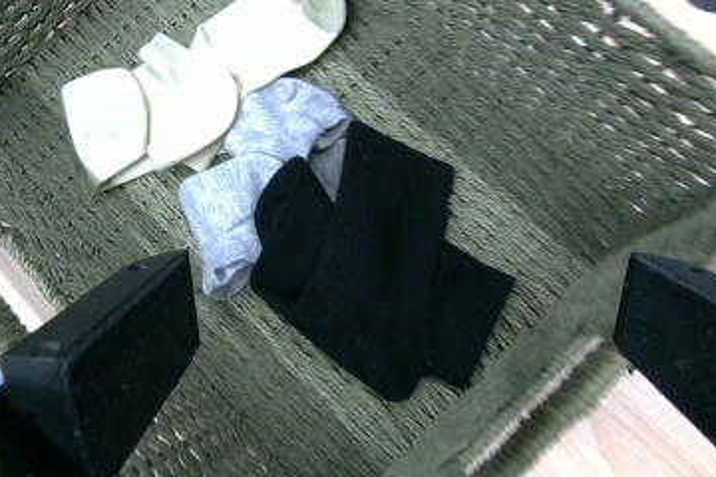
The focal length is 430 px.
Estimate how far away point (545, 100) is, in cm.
23.2
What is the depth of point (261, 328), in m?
0.267
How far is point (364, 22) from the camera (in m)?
0.289
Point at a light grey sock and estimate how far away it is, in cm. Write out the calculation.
Pixel: (289, 124)
Edge pixels: (197, 241), (332, 100)
Size in pixels = sqrt((332 - 197)^2 + (241 - 100)^2) = 195 px
Real size ≈ 11.8 cm
Distance = focal length * real size / size in pixels = 430 * 11.8 / 195 = 26.0 cm
